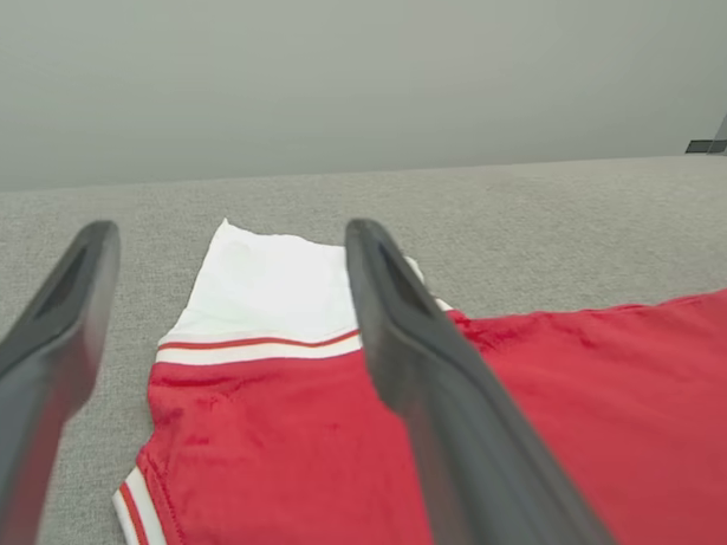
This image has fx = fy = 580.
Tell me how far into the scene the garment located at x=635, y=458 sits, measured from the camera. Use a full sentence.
From the lens, the garment located at x=635, y=458 is about 310 mm away.

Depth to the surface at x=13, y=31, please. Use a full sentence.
The estimated depth of the surface at x=13, y=31 from the camera is 535 mm.

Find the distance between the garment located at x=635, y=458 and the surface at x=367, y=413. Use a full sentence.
Between the garment located at x=635, y=458 and the surface at x=367, y=413, the distance is 122 mm.

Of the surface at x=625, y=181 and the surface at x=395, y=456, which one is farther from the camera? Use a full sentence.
Comparing how far the surface at x=395, y=456 and the surface at x=625, y=181 are from the camera, the farther is the surface at x=625, y=181.

